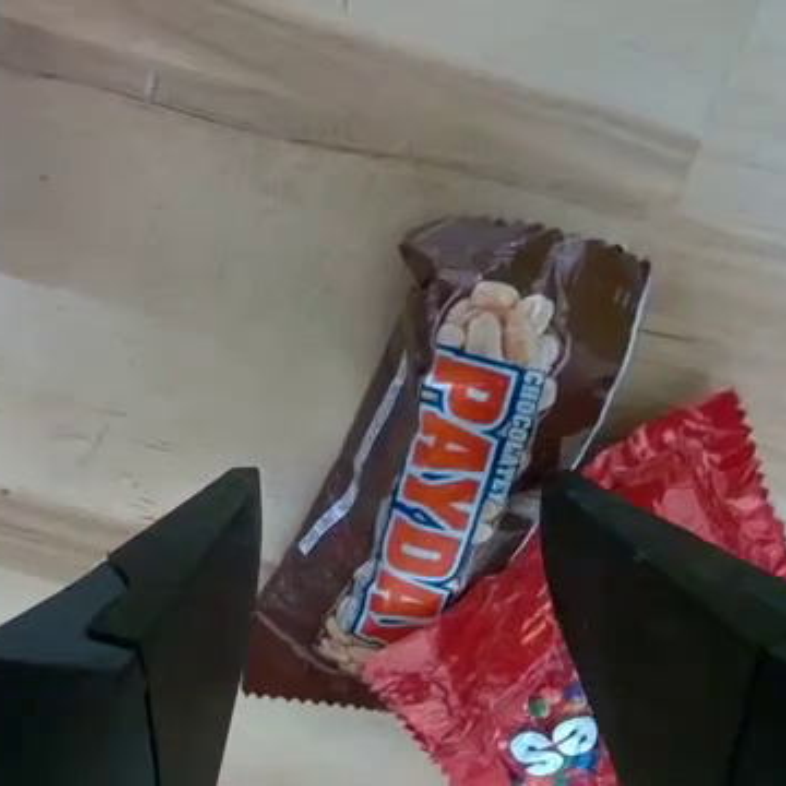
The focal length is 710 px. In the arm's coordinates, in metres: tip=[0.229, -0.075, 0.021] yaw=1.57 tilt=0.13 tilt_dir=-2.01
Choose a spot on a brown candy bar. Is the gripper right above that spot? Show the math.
Brown candy bar: pixel (496, 374)
Where the gripper would land: (420, 495)
Offset right in the image: about 0.010 m
Offset up in the image: about 0.020 m
Image right, in the arm's axes = (cos(yaw), sin(yaw)) = (cos(1.57), sin(1.57)) = (0.001, 1.000)
Image up, in the arm's axes = (-sin(yaw), cos(yaw)) = (-1.000, 0.001)
Move = offset right * image right + offset up * image up = 0.010 * (0.001, 1.000) + 0.020 * (-1.000, 0.001) = (-0.020, 0.010) m
Goal = tip + move = (0.229, -0.075) + (-0.020, 0.010) = (0.209, -0.065) m
Length of the move = sqrt((-0.020)^2 + 0.010^2) = 0.022 m
Lined up (within 0.02 m)? 0.022 >= 0.02, so no
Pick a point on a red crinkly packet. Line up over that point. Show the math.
Red crinkly packet: pixel (477, 680)
Where the gripper would land: (420, 495)
Offset right in the image: about 0.011 m
Offset up in the image: about -0.042 m
Image right, in the arm's axes = (cos(yaw), sin(yaw)) = (cos(1.57), sin(1.57)) = (0.001, 1.000)
Image up, in the arm's axes = (-sin(yaw), cos(yaw)) = (-1.000, 0.001)
Move = offset right * image right + offset up * image up = 0.011 * (0.001, 1.000) + (-0.042) * (-1.000, 0.001) = (0.042, 0.011) m
Goal = tip + move = (0.229, -0.075) + (0.042, 0.011) = (0.271, -0.064) m
Length of the move = sqrt(0.042^2 + 0.011^2) = 0.043 m
Lined up before moving (within 0.02 m)? 0.043 >= 0.02, so no
